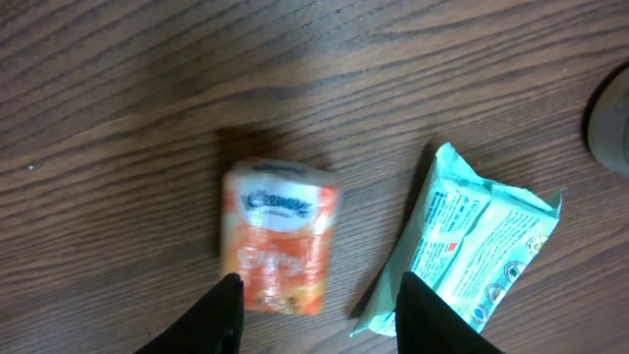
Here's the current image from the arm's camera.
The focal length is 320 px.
- Estimate how much forward motion is left before the fingertips draw even with the packet at x=482, y=224. In metres, please.
- The packet at x=482, y=224 is 0.065 m ahead.
- Where is the packet at x=482, y=224 left-right relative to the gripper fingers, and how far (metres)?
- For the packet at x=482, y=224: 0.086 m to the right.
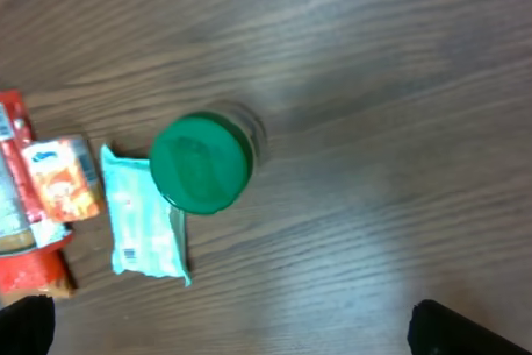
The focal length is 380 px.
- Estimate how much forward motion is left before the fingertips draw even with the green-lidded jar at x=208, y=147. In metres, please.
- The green-lidded jar at x=208, y=147 is 0.153 m ahead.
- Where is the green-lidded jar at x=208, y=147 left-right relative to the gripper fingers, and how far (metres)?
- For the green-lidded jar at x=208, y=147: 0.016 m to the left.
